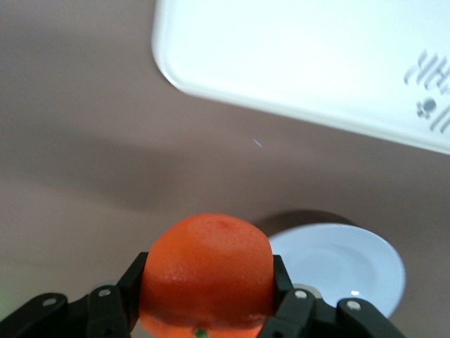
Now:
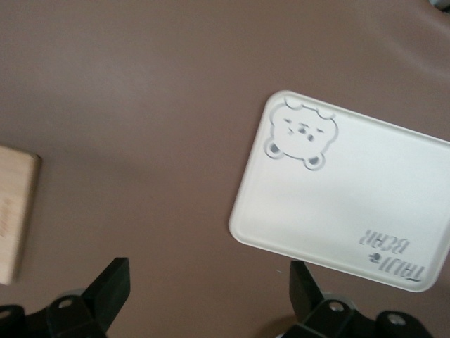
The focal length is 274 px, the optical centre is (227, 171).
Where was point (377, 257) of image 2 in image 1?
[431, 107]
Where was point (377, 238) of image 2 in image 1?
[438, 69]
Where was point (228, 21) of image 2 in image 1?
out of view
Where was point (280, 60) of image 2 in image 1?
out of view
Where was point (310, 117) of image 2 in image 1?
out of view
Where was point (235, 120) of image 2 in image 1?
out of view
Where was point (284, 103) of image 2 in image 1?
out of view
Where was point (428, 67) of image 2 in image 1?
out of view
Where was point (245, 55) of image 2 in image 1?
out of view
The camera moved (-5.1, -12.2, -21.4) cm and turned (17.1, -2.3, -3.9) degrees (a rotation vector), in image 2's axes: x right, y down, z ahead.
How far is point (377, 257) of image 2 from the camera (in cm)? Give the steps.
In image 1: (431, 107)
Lens distortion: small
Without the rotation = (431, 107) rotated by (-17.1, 2.3, 3.9) degrees = (446, 204)
Disparity in x = 446 - 377 = 69 px
Pixels from centre = 446 - 227 = 219 px
Depth = (focal length * move right - pixels from centre * move ahead) / disparity = (274 * (-5.1) - 219 * (-21.4)) / 69 = (-1397.4 - (-4686.6)) / 69 = 3289.2 / 69 = 47.7 cm
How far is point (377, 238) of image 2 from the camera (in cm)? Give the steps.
In image 1: (438, 69)
Lens distortion: small
Without the rotation = (438, 69) rotated by (-17.1, 2.3, 3.9) degrees = (447, 168)
Disparity in x = 447 - 377 = 70 px
Pixels from centre = 447 - 227 = 220 px
Depth = (focal length * move right - pixels from centre * move ahead) / disparity = (274 * (-5.1) - 220 * (-21.4)) / 70 = (-1397.4 - (-4708)) / 70 = 3310.6 / 70 = 47.3 cm
